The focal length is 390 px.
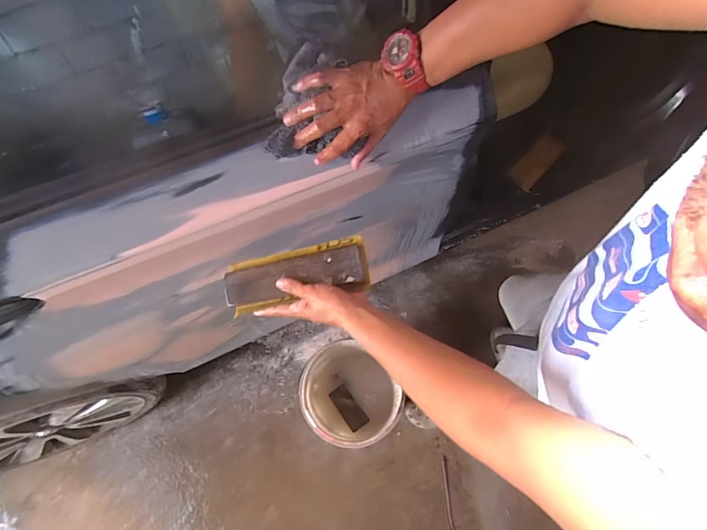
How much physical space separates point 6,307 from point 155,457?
1046mm

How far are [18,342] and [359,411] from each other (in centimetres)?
93.3

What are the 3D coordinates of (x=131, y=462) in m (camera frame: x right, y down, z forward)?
(-0.762, 0.679, 1.347)

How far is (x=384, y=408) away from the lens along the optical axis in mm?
1300

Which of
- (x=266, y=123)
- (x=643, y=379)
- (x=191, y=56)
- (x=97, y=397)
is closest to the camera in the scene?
(x=643, y=379)

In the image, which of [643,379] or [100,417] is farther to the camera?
[100,417]

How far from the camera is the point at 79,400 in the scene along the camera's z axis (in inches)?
36.78

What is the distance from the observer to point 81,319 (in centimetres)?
63.9

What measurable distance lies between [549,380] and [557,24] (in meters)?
0.402

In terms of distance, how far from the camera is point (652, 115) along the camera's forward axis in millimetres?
1306

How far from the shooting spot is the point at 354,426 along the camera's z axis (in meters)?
1.255

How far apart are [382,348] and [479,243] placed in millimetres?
1200

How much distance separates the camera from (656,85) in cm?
124.8

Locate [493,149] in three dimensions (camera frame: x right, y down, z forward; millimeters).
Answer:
(453, -375, 1272)

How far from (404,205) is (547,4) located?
44.1cm

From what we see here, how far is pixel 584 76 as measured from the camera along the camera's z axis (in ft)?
3.951

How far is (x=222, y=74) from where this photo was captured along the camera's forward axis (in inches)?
44.39

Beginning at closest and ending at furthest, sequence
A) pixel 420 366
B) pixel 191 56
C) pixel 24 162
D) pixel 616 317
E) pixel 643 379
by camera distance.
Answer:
pixel 643 379 < pixel 616 317 < pixel 420 366 < pixel 191 56 < pixel 24 162

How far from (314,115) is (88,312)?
0.481 meters

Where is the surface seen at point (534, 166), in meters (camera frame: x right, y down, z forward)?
(0.618, -0.337, 1.343)

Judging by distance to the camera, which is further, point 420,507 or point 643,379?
point 420,507

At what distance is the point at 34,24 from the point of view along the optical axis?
118.7 centimetres

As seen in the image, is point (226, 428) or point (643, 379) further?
point (226, 428)
